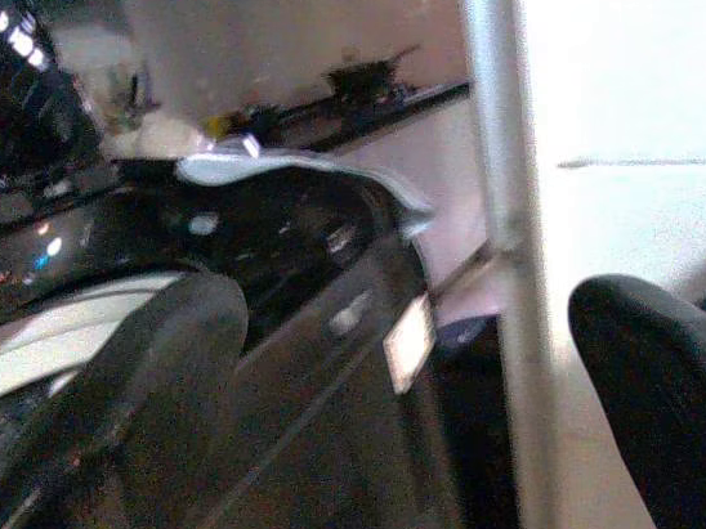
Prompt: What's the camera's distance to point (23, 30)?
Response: The camera is 0.482 m from point (23, 30).

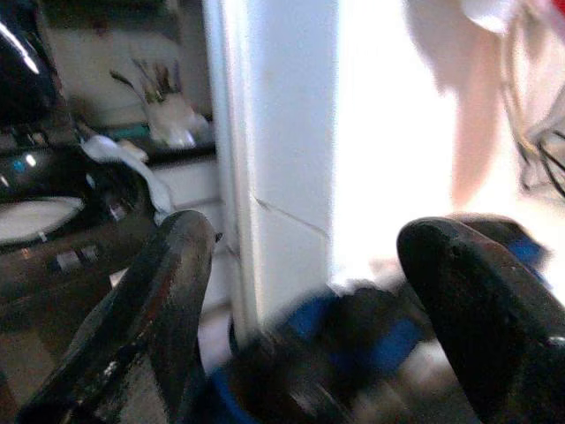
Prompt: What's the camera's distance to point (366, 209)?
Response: The camera is 0.343 m from point (366, 209).

